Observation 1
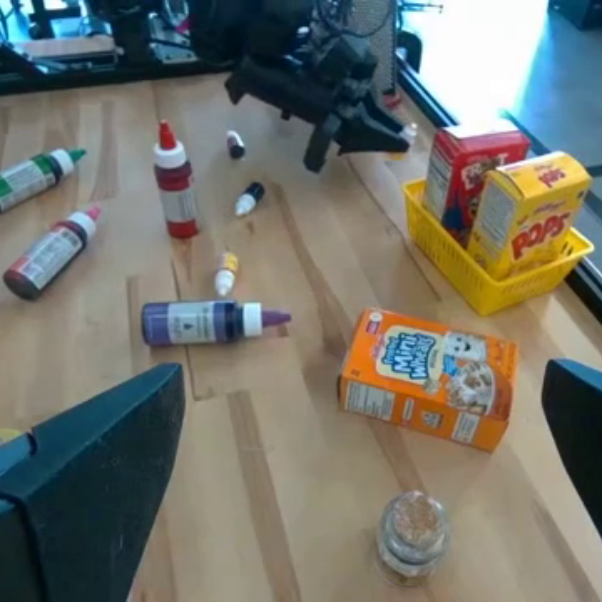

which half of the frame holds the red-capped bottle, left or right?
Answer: Left.
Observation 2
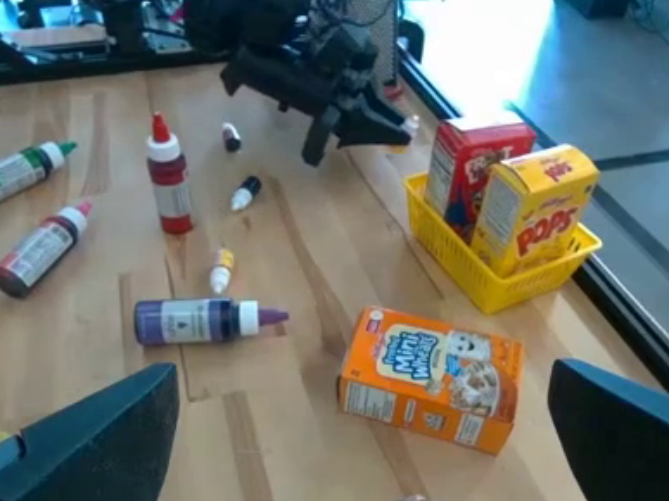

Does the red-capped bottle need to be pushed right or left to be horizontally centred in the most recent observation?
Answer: Right.
